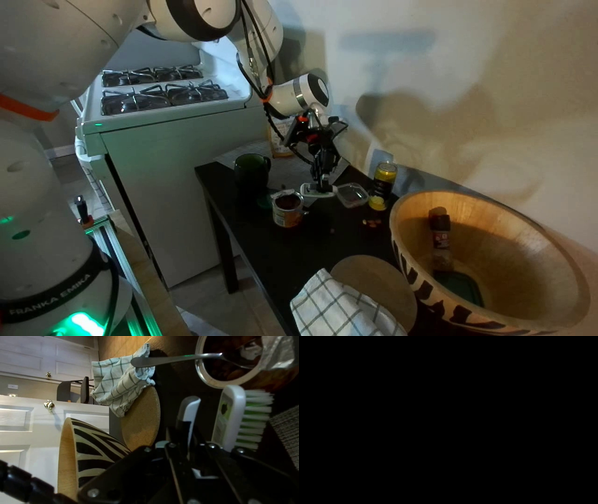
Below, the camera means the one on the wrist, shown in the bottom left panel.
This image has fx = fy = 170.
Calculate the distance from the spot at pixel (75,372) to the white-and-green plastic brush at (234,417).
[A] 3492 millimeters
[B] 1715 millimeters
A
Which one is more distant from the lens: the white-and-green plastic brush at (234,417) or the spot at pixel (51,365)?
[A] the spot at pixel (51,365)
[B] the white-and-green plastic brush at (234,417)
A
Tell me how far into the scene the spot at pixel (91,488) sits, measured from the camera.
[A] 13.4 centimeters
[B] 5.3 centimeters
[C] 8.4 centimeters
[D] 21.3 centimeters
C
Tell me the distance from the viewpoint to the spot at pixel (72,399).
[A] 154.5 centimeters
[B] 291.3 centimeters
B
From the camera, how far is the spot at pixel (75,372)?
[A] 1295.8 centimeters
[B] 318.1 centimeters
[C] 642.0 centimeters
B
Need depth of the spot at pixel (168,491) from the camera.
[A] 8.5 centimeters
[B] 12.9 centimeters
A
